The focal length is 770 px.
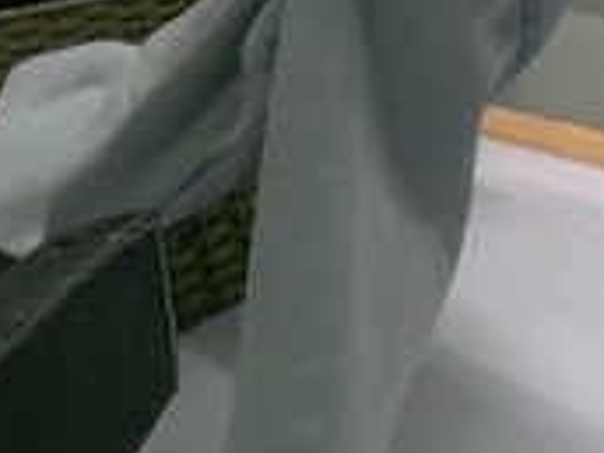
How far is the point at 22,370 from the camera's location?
0.236 feet

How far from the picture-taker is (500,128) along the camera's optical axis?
59.7 cm

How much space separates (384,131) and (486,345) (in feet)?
0.59

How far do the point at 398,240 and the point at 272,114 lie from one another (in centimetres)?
5.1

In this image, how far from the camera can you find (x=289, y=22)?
0.571 feet

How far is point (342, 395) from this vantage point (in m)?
0.19

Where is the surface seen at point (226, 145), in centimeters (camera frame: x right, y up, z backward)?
(-1.9, 2.2, -21.6)

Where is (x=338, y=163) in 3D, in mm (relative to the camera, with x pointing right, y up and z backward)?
(9, 15, -180)

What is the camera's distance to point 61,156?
0.29 m

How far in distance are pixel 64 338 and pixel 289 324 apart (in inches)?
4.53

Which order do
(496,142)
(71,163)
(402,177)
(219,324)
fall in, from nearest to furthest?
(402,177), (71,163), (219,324), (496,142)

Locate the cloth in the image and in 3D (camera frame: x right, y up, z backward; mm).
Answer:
(363, 187), at (15, 9, -186)

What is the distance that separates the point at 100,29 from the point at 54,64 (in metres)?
0.25

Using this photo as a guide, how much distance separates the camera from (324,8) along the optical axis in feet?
0.56

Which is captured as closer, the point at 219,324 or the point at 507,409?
the point at 507,409

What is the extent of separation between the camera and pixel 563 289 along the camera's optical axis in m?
0.37

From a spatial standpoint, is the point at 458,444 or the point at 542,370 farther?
the point at 542,370

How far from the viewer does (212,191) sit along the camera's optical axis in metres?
0.23
